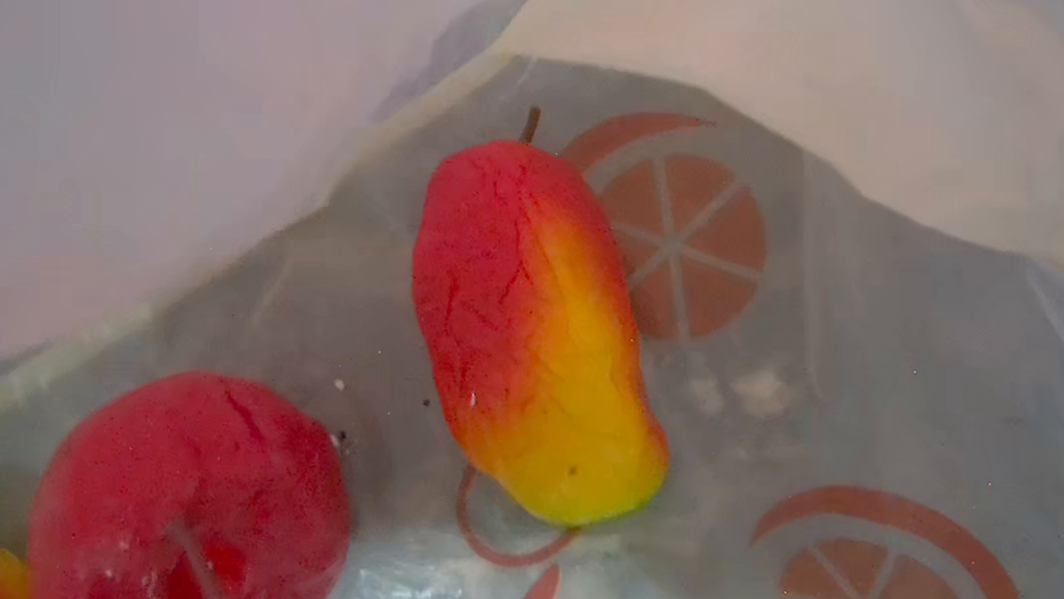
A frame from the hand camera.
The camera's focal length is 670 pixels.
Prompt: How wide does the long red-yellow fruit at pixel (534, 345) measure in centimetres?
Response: Approx. 4 cm.

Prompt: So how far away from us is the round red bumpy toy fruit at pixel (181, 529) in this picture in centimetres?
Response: Approx. 13 cm.

